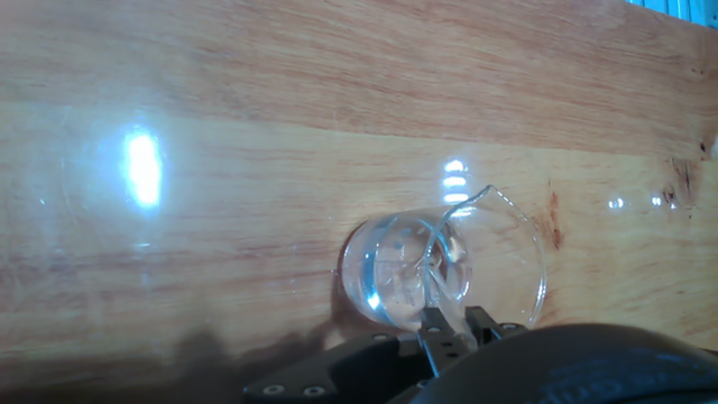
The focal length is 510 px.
Looking at the spot at pixel (232, 293) and the spot at pixel (34, 132), what sits nearer the lens is the spot at pixel (34, 132).
The camera is separated from the spot at pixel (600, 301) by 48.6 cm.
Checking the spot at pixel (11, 268) against the spot at pixel (175, 161), the one with less depth is the spot at pixel (11, 268).
The spot at pixel (198, 269) has a depth from the camera of 31.2 cm.
In camera coordinates, the spot at pixel (204, 190) has a depth of 31.8 cm.
The Euclidean distance from the spot at pixel (600, 301) to the spot at pixel (232, 293) measures 35.2 cm.
